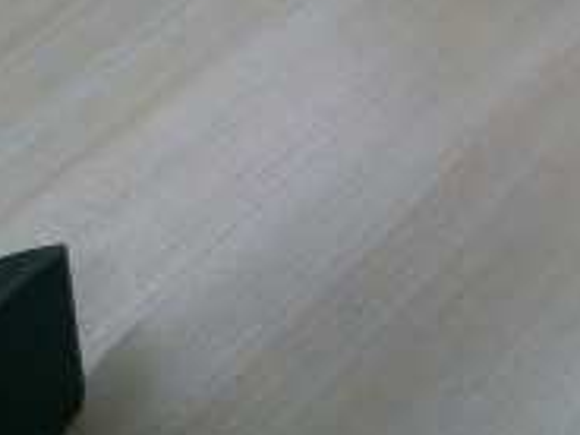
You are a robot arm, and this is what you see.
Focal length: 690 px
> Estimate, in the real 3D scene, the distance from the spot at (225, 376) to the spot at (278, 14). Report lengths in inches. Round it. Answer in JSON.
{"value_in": 3}
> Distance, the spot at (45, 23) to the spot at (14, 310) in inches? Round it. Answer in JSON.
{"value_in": 3}
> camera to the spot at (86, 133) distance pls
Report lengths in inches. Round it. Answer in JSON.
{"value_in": 5}
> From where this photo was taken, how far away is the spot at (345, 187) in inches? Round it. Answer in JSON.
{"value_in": 4}
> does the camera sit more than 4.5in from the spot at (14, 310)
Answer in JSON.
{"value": false}
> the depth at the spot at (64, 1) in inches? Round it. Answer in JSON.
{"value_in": 5}
